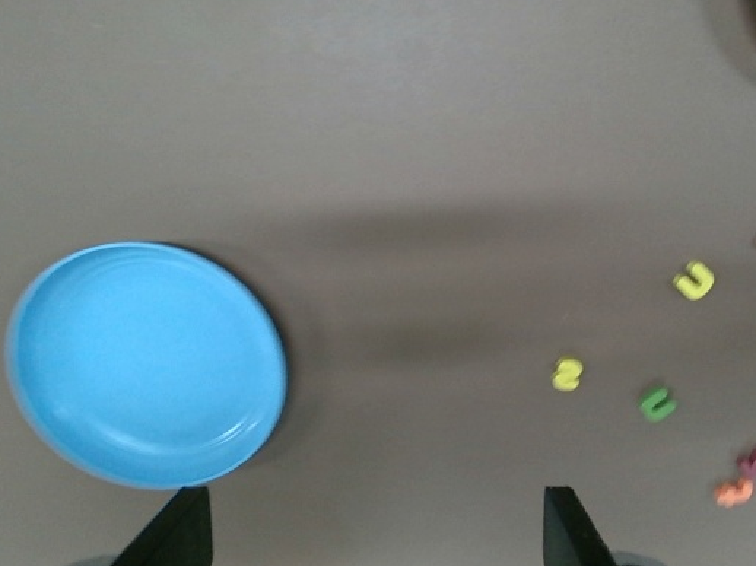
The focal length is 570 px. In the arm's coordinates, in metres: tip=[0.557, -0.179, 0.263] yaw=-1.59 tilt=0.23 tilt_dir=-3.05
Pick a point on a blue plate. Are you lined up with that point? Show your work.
Blue plate: at (145, 359)
Spot straight below the gripper: (390, 256)
Error right in the image ≈ -0.189 m
Error up in the image ≈ -0.074 m
Image right, in the arm's axes = (cos(yaw), sin(yaw)) = (cos(-1.59), sin(-1.59)) = (-0.019, -1.000)
Image up, in the arm's axes = (-sin(yaw), cos(yaw)) = (1.000, -0.019)
Move = error right · image right + error up · image up = -0.189 · (-0.019, -1.000) + (-0.074) · (1.000, -0.019) = (-0.070, 0.190) m
Target = tip + move = (0.557, -0.179) + (-0.070, 0.190) = (0.487, 0.011) m
Distance to move = √((-0.070)² + 0.190²) = 0.202 m
Lined up (within 0.02 m)? 0.202 ≥ 0.02, so no
